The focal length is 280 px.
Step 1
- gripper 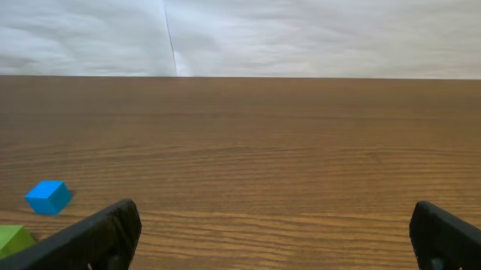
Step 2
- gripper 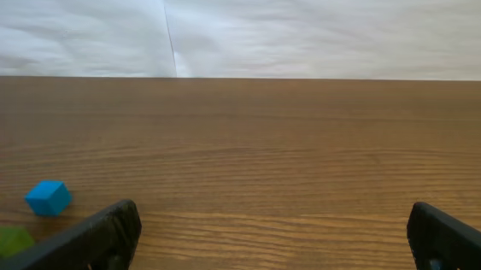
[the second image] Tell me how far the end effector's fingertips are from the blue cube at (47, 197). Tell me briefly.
Approximately 31.7 centimeters.
